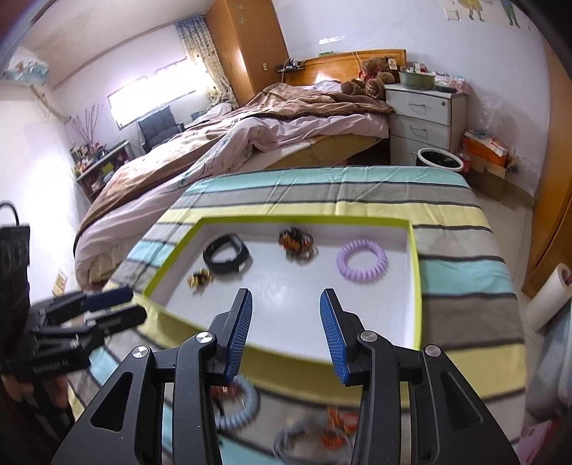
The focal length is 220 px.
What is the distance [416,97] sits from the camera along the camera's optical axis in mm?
791

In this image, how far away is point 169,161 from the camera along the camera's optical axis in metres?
0.843

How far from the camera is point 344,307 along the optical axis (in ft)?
0.619

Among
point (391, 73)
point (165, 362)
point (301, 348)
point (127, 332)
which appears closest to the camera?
point (165, 362)

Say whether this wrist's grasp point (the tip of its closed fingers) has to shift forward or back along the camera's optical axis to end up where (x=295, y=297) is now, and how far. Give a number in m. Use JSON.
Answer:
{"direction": "forward", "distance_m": 0.082}

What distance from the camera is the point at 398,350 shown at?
0.233 ft

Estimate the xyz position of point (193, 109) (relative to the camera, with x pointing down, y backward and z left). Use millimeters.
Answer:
(-1726, -2353, 1193)

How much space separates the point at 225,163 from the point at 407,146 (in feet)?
3.275

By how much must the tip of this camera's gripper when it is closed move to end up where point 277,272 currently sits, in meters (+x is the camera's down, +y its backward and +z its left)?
(-0.001, -0.110, 0.009)

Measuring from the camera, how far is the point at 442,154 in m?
0.846

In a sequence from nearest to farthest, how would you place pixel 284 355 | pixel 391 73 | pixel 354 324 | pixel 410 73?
1. pixel 354 324
2. pixel 284 355
3. pixel 410 73
4. pixel 391 73

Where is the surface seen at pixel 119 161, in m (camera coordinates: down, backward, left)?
(-0.938, -1.962, 1.978)

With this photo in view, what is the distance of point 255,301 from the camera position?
0.713 ft

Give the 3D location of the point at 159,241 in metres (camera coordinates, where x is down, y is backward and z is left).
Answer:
(0.003, -0.348, 0.222)

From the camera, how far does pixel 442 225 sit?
0.737ft

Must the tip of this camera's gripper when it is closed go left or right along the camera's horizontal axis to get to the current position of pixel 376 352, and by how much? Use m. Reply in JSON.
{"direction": "right", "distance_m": 0.032}

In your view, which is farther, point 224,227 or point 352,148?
point 352,148

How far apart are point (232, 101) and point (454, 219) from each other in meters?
2.932

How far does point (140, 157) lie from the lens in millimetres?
1649

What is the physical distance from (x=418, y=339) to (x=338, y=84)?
185.2cm

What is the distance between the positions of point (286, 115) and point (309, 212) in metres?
0.837

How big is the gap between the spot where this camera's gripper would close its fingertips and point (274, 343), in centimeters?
7.5

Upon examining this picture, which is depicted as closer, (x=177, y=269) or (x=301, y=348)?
(x=301, y=348)

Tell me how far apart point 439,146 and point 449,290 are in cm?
110.3

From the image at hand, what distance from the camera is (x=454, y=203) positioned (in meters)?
0.244

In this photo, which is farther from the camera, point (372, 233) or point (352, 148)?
point (352, 148)

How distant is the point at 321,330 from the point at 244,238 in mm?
165
